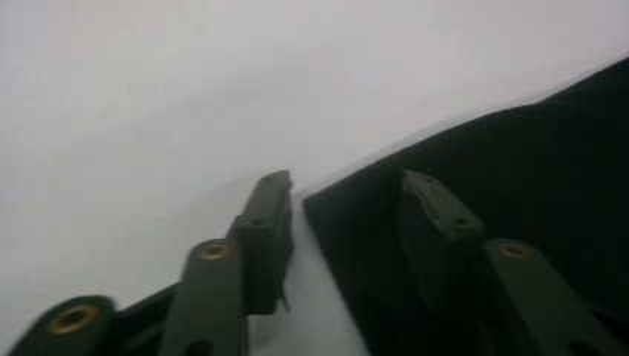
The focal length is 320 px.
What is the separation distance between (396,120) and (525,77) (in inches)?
2.87

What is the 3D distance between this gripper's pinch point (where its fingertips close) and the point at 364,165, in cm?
1.6

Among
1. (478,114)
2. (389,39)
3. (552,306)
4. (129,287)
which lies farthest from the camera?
(389,39)

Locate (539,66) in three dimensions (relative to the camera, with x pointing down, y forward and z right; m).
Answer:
(-0.055, 0.157, 0.110)

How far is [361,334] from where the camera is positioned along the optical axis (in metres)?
0.084

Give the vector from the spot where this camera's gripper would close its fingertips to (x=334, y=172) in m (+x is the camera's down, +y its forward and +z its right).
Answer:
(-0.009, 0.007, -0.002)

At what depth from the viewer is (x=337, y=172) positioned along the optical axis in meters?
0.120

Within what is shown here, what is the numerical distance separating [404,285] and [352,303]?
15mm

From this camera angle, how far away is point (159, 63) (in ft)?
0.459

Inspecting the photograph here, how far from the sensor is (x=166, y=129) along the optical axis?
0.406 ft

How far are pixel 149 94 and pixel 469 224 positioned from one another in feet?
0.416

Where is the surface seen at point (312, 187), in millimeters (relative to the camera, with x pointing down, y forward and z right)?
(4, 116, -1)

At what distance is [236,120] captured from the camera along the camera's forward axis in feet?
0.420

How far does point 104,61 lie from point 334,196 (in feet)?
0.389

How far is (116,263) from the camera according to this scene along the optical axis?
0.100 metres

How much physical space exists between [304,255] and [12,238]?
3.64 inches

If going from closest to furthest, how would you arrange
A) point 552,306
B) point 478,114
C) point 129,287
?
point 552,306 → point 129,287 → point 478,114

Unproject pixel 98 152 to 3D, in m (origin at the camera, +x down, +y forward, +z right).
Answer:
(-0.009, 0.117, -0.079)

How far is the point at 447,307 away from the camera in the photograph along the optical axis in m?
0.073

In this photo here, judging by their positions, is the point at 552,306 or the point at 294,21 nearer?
the point at 552,306

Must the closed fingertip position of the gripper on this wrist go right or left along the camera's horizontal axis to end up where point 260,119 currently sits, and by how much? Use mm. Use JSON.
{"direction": "left", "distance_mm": 32}

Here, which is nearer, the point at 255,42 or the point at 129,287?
the point at 129,287

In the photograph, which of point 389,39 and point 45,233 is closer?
point 45,233

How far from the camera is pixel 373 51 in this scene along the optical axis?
0.153 meters

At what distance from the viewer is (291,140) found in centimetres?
12.6

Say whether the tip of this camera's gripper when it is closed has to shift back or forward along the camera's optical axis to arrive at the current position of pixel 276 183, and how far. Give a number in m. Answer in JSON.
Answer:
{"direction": "back", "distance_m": 0.023}

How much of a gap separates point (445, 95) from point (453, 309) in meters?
0.100
